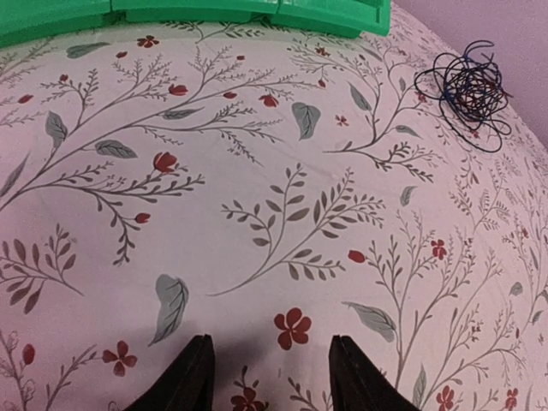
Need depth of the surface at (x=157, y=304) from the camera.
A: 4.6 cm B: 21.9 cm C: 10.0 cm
C
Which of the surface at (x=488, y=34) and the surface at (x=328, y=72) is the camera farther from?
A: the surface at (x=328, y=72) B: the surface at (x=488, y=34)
B
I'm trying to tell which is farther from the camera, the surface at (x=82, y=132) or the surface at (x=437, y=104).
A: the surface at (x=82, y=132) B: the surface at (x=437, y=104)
B
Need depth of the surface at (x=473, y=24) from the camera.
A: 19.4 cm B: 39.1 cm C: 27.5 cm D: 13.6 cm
B
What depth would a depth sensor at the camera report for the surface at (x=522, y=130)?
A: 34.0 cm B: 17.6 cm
A
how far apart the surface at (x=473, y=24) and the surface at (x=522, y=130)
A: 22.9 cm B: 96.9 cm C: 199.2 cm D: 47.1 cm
A
